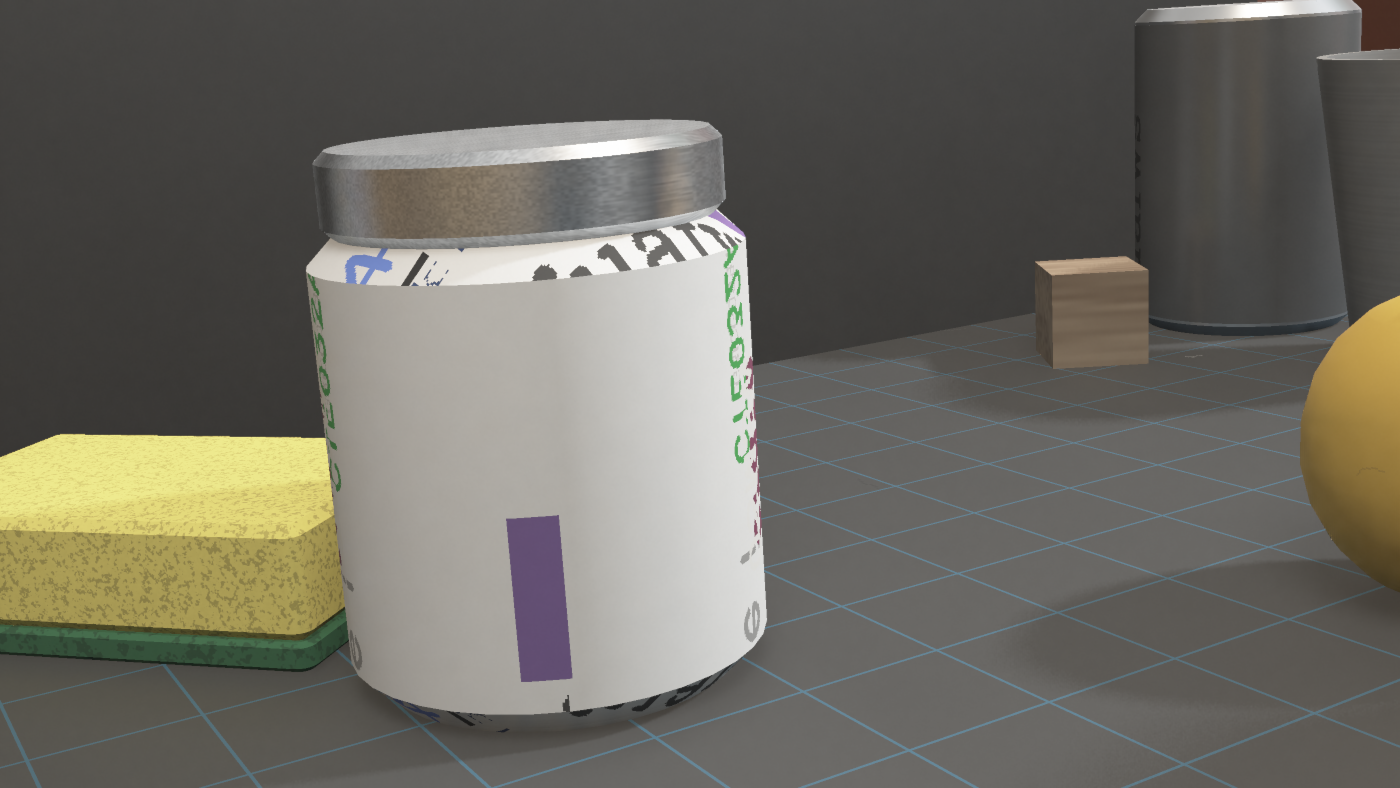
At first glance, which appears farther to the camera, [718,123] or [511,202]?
[718,123]

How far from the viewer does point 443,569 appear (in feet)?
0.870

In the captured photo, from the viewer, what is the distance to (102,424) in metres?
0.748

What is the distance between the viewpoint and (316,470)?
13.42 inches

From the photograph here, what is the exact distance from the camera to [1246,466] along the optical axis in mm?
403

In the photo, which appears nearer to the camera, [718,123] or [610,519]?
[610,519]

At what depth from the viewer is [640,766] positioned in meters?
0.260

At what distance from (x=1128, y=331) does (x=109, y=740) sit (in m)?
0.346

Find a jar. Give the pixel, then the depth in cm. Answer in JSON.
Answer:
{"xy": [539, 419], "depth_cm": 25.7}

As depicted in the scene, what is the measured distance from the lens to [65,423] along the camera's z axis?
2.426 feet

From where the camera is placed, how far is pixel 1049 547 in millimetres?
352

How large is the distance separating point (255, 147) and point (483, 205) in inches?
21.55

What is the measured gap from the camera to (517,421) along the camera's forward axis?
257mm

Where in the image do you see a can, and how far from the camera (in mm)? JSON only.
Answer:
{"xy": [1238, 166], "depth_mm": 537}

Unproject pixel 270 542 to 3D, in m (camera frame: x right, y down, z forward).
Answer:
(-0.080, 0.028, 0.302)

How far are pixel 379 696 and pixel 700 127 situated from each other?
117 mm

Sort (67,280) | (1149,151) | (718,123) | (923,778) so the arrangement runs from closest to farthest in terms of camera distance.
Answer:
(923,778), (1149,151), (67,280), (718,123)

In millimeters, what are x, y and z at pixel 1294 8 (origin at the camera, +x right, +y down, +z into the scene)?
(192, -125, 526)

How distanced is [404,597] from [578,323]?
5.6cm
